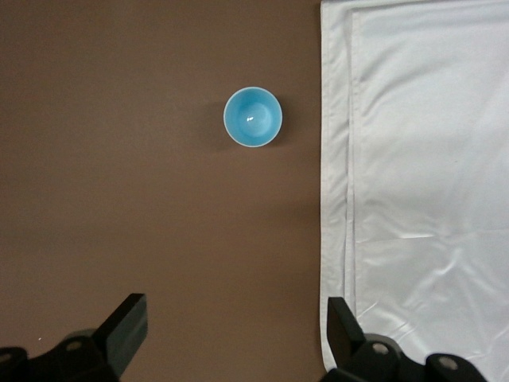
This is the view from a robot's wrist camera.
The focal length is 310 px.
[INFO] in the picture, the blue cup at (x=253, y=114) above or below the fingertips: above
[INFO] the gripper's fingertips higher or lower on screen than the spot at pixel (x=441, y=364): higher
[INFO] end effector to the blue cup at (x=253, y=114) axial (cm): 32.8
